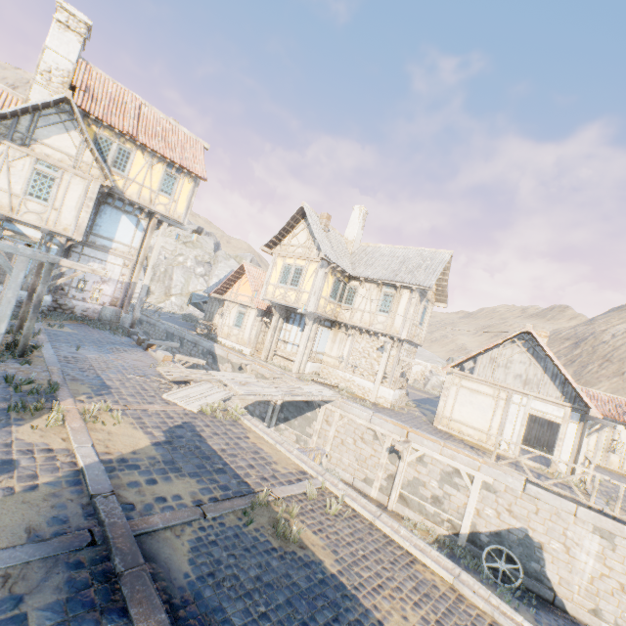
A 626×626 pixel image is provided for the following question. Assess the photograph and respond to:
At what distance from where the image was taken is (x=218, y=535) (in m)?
4.40

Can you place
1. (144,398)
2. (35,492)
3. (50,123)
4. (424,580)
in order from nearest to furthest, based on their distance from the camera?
(35,492) → (424,580) → (144,398) → (50,123)

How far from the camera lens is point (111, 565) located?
11.3ft

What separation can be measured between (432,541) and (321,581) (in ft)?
33.4

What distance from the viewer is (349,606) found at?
3.87 metres

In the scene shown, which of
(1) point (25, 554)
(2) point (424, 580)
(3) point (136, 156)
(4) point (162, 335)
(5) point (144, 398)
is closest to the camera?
(1) point (25, 554)

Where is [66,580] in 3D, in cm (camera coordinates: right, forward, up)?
(-249, 315, -270)

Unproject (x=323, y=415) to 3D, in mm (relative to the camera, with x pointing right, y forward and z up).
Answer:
(521, 15883, -5187)

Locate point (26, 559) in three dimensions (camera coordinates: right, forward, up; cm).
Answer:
(-295, 323, -255)

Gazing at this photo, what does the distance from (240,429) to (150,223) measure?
15.4 m

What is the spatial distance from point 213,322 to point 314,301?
1409 centimetres

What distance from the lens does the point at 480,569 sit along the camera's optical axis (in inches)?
427

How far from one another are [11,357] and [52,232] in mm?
8778

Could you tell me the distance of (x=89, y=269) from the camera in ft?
31.3

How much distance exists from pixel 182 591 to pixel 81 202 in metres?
17.3

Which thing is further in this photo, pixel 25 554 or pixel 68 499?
pixel 68 499

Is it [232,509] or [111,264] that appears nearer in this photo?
[232,509]

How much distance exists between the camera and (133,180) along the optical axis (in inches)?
664

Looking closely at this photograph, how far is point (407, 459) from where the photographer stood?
13.4m

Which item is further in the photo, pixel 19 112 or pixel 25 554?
pixel 19 112

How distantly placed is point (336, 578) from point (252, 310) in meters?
19.5

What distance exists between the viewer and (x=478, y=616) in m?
4.32

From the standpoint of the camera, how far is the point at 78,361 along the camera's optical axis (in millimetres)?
9961
